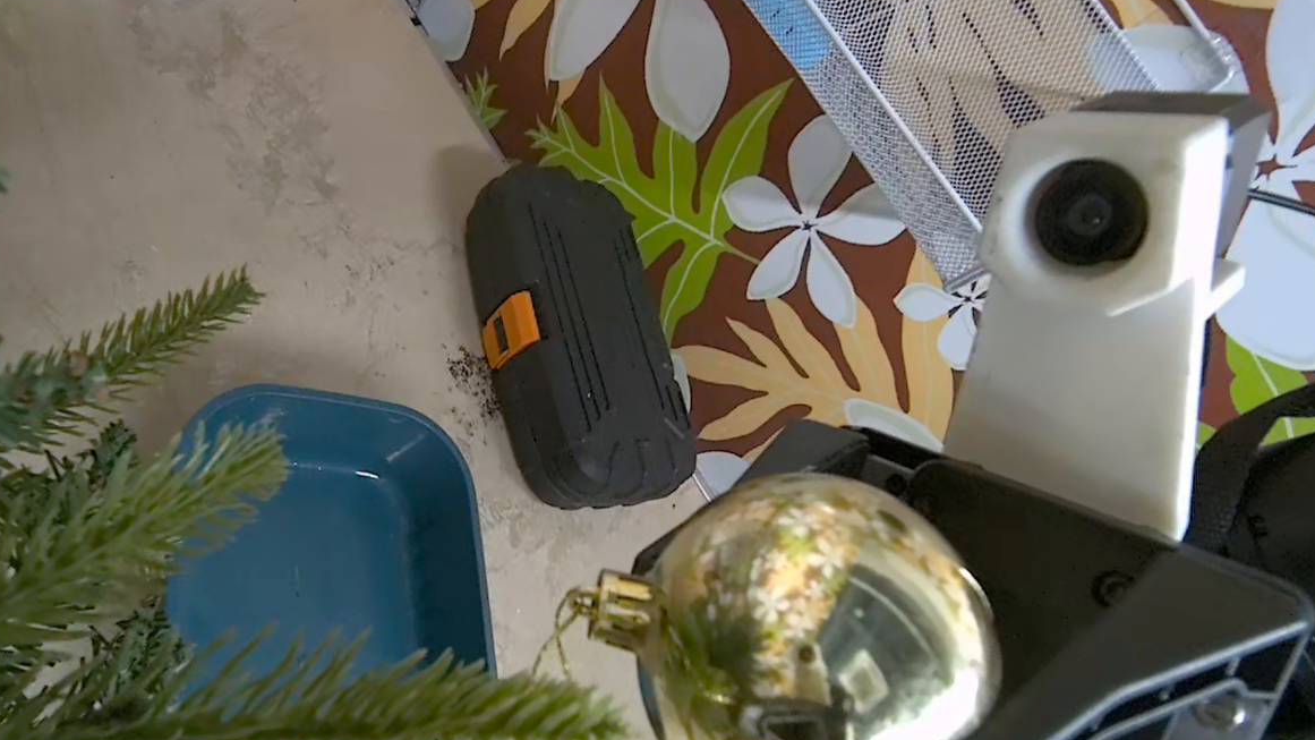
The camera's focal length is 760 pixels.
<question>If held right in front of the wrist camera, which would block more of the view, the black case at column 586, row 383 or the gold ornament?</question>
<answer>the black case</answer>
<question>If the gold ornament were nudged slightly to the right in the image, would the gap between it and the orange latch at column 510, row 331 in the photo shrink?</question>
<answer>no</answer>
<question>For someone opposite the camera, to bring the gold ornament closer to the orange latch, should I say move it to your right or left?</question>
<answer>right</answer>
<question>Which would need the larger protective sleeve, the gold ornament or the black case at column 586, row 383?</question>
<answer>the black case</answer>
